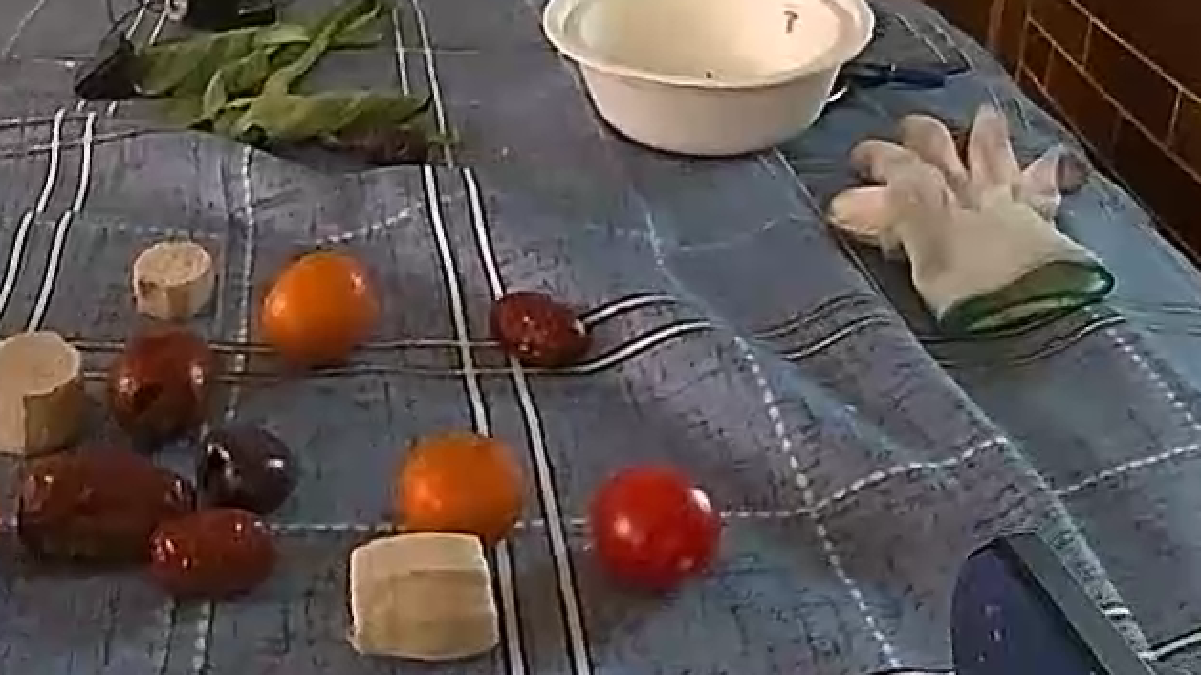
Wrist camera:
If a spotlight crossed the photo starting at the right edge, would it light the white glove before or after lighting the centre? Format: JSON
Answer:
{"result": "before"}
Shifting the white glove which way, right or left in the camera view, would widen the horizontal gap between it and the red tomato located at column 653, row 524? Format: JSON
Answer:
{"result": "right"}
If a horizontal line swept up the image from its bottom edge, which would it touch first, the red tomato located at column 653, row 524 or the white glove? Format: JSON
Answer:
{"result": "the red tomato"}
